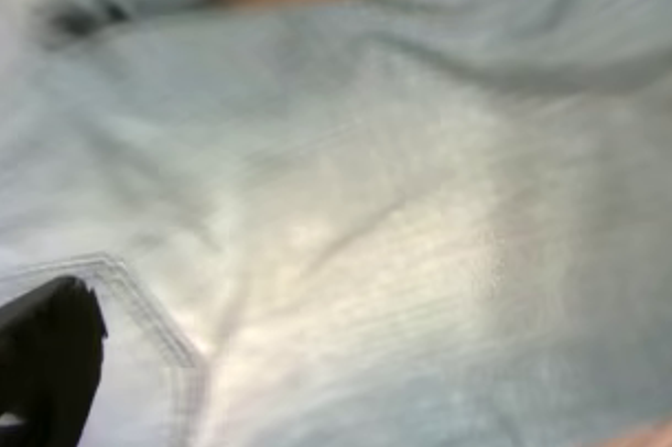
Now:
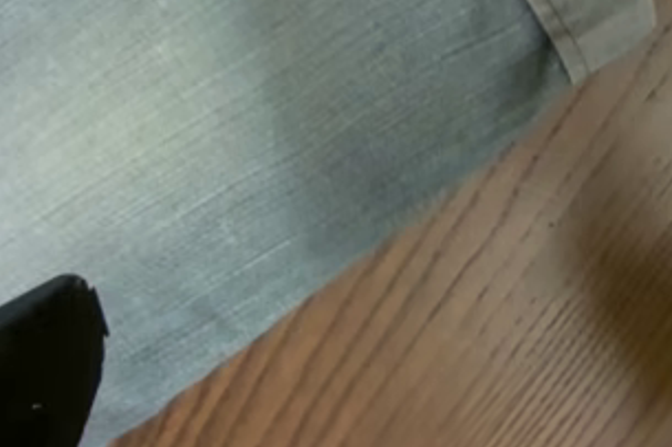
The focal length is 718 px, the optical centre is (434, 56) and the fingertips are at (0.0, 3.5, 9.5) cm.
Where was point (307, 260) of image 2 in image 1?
[603, 411]
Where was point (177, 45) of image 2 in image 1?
[553, 209]
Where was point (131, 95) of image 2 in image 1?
[504, 236]
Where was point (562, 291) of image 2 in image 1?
out of view
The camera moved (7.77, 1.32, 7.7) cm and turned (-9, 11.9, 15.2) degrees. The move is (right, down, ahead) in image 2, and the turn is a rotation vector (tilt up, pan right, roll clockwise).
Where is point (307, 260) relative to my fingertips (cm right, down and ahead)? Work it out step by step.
Same point in image 1: (603, 411)
Lens distortion: small
Without the rotation = (603, 411) rotated by (9, -11.9, -15.2) degrees = (512, 239)
Shift in x = 512 − 307 = 205 px
Pixels from centre = 512 − 434 = 78 px
Depth = (focal length × move right − pixels from centre × move ahead) / shift = (718 × 7.77 − 78 × 7.7) / 205 = (5578.86 − 600.6) / 205 = 4978.26 / 205 = 24.3 cm
Right of the camera = (x − centre x) × depth / focal length = (307 − 434) × 24.3 / 718 = -4.3 cm
Down from the camera = (y − centre y) × depth / focal length = (260 − 56) × 24.3 / 718 = 6.9 cm
From the fingertips = (right, down, depth) − fingertips = (-4.3, 6.9, 24.3) − (0.0, 3.5, 9.5) = (-4.3, 3.4, 14.8) cm
Between the fingers? no
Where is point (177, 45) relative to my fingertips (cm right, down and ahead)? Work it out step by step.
Same point in image 1: (553, 209)
Lens distortion: small
Without the rotation = (553, 209) rotated by (9, -11.9, -15.2) degrees = (423, 78)
Shift in x = 423 − 177 = 246 px
Pixels from centre = 423 − 434 = -11 px
Depth = (focal length × move right − pixels from centre × move ahead) / shift = (718 × 7.77 − (-11) × 7.7) / 246 = (5578.86 − (-84.7)) / 246 = 5663.56 / 246 = 23.0 cm
Right of the camera = (x − centre x) × depth / focal length = (177 − 434) × 23.0 / 718 = -8.2 cm
Down from the camera = (y − centre y) × depth / focal length = (45 − 56) × 23.0 / 718 = -0.4 cm
From the fingertips = (right, down, depth) − fingertips = (-8.2, -0.4, 23.0) − (0.0, 3.5, 9.5) = (-8.2, -3.9, 13.5) cm
Between the fingers? no
